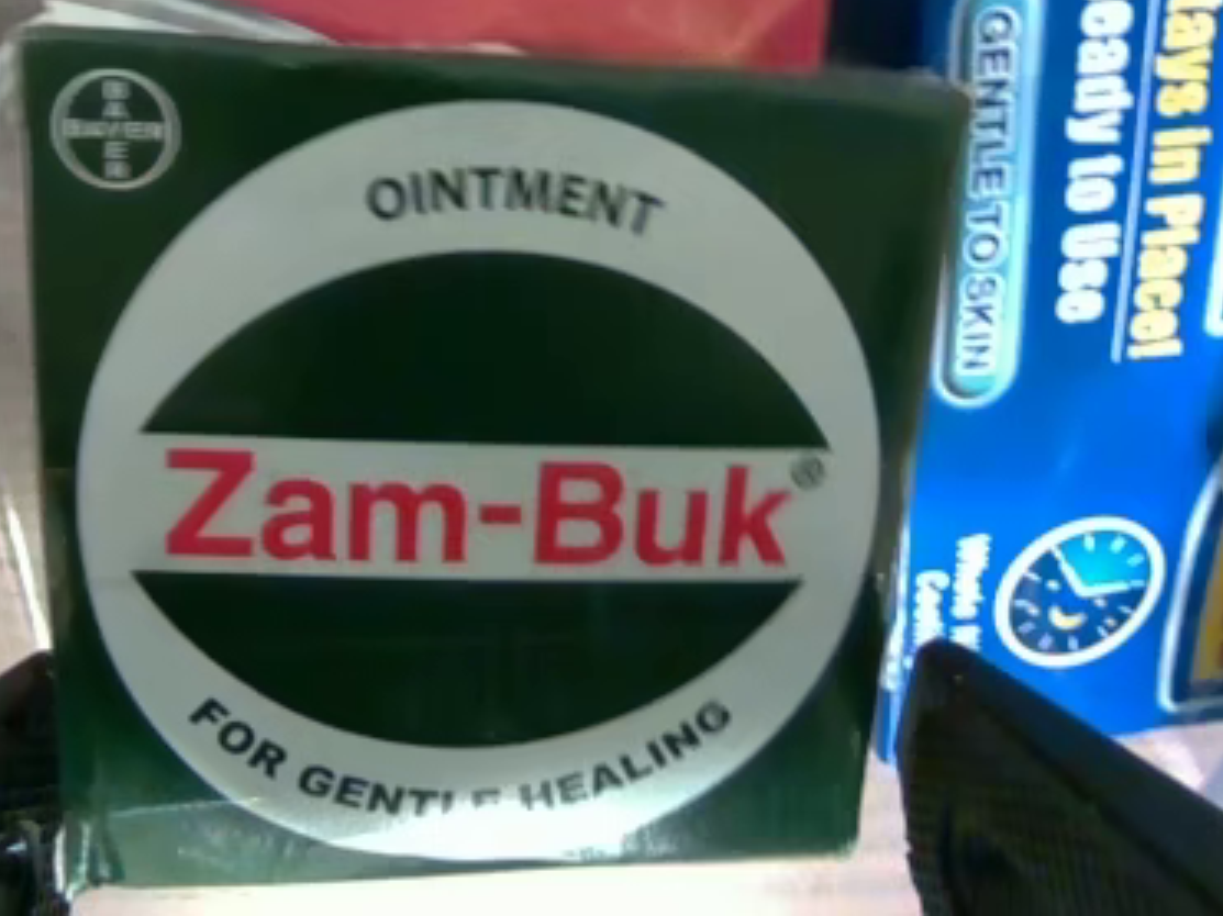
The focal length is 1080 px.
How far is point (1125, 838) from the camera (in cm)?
6.3
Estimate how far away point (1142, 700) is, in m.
0.132
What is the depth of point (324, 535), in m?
0.074
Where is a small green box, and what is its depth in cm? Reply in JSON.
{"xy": [486, 308], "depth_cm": 7.1}
